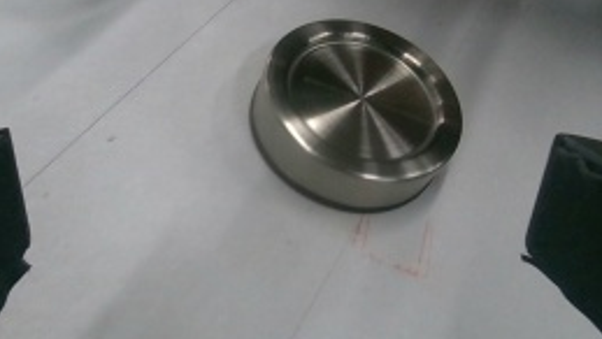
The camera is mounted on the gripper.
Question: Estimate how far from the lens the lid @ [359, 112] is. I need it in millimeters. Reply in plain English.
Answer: The lid @ [359, 112] sits about 172 millimeters away.

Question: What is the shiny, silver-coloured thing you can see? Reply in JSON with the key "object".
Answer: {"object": "round metal lid or dish-like object"}

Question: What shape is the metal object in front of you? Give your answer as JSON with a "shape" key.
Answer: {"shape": "round"}

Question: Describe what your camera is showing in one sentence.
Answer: A round, brushed-metal object sits on a white surface with thin dark lines and faint reddish marks, with a dark gripper finger at each side of the view.

